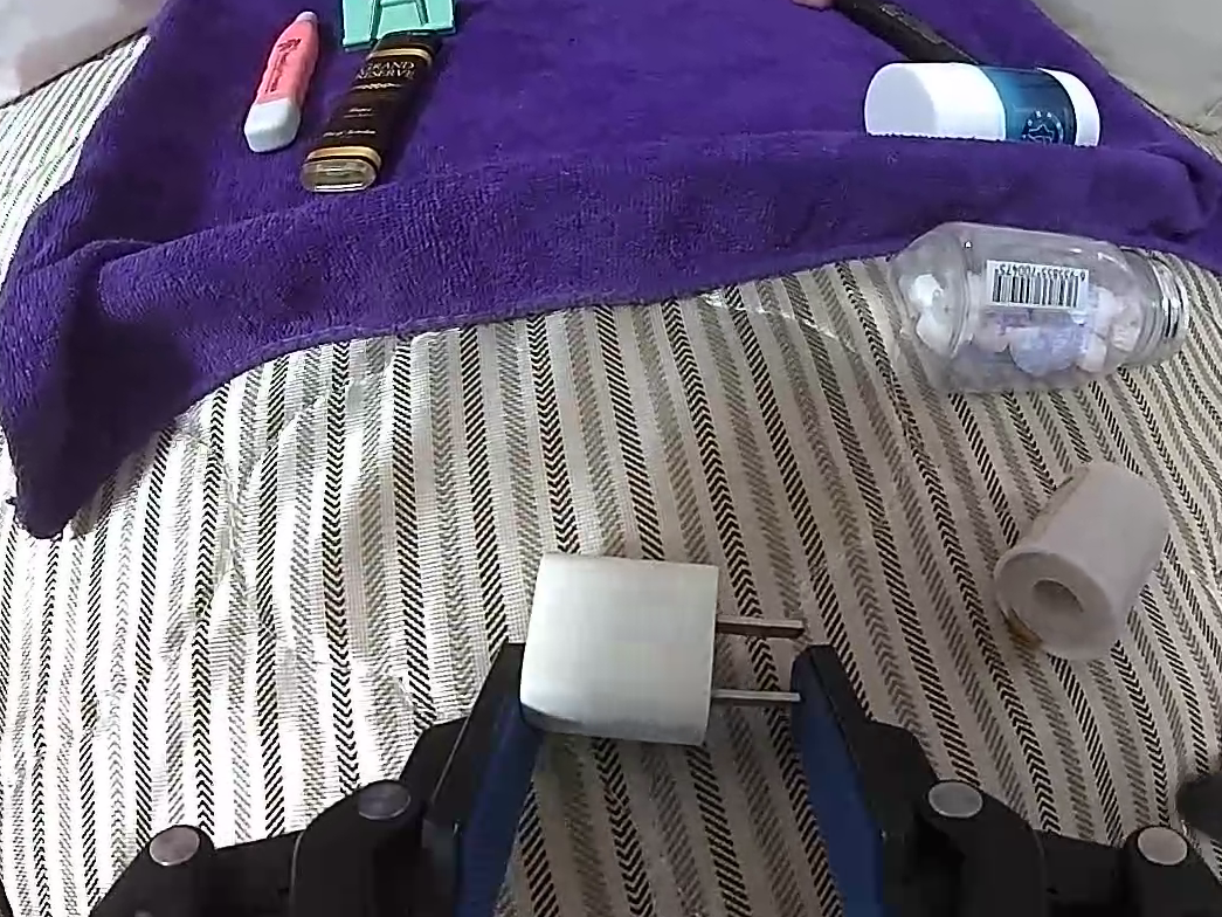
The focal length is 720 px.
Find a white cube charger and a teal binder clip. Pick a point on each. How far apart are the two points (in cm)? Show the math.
White cube charger: at (620, 664), depth ≈ 10.2 cm
Teal binder clip: at (398, 2), depth ≈ 20.3 cm
Offset across the image ≈ 21.8 cm
Depth offset = 20.3 - 10.2 = 10.1 cm
Total distance = √(offset across the image² + depth offset²) = √(21.8² + 10.1²) = 24.0 cm
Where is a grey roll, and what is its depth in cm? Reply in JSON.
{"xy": [1082, 576], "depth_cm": 11.7}
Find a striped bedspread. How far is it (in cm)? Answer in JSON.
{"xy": [325, 605], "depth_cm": 12.8}
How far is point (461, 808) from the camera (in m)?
0.076
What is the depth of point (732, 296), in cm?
17.1
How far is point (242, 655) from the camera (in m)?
0.122
